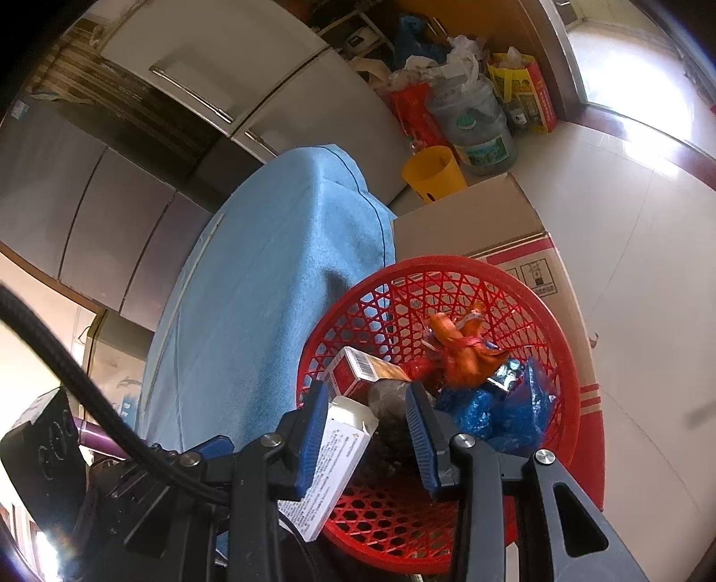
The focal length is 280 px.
### How far is point (x=548, y=170) from me, looking through this camera? In cm, please. Format: JSON
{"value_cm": 72.0}

### Is point (x=211, y=275) more remote from the camera than point (x=200, y=167)? Format: JSON
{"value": false}

### Is distance camera to point (x=597, y=318) smaller than 30 centimetres? Format: JSON
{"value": false}

